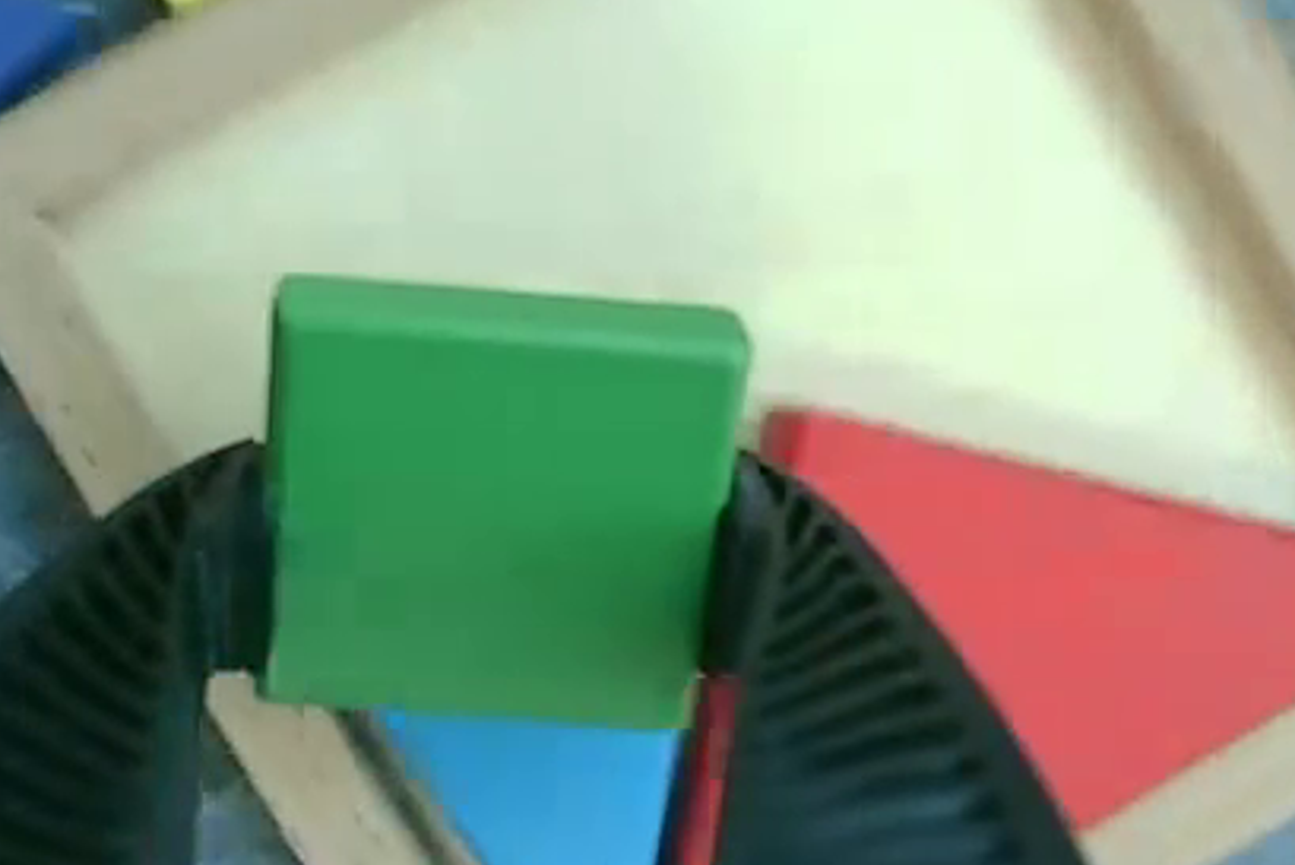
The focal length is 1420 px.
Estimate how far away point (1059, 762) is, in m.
0.14
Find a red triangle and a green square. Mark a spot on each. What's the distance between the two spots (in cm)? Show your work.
Red triangle: at (1141, 632), depth: about 13.8 cm
Green square: at (501, 467), depth: about 11.0 cm
Offset across the image: about 6.6 cm
Depth offset = 13.8 - 11.0 = 2.8 cm
Distance = sqrt(offset across the image^2 + depth offset^2) = sqrt(6.6^2 + 2.8^2) = 7.2 cm
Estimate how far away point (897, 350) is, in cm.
14.5
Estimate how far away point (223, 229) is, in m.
0.14
